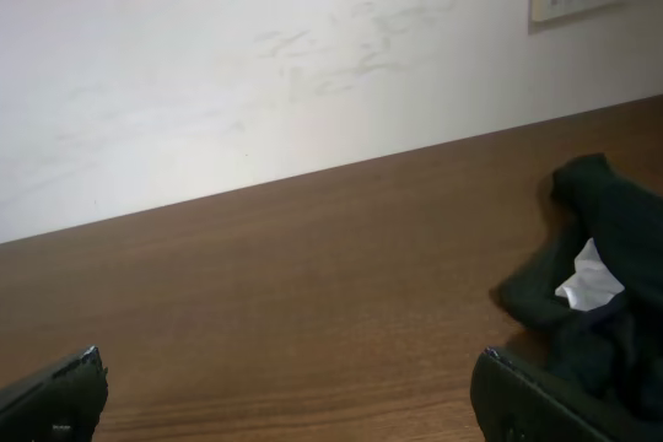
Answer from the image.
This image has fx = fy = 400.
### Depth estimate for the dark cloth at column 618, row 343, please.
From the lens, the dark cloth is about 9.5 inches away.

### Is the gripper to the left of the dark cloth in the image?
Yes.

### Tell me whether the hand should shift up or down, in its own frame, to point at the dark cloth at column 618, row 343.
In the gripper's frame, pointing straight at the dark cloth at column 618, row 343 requires the gripper to move down.

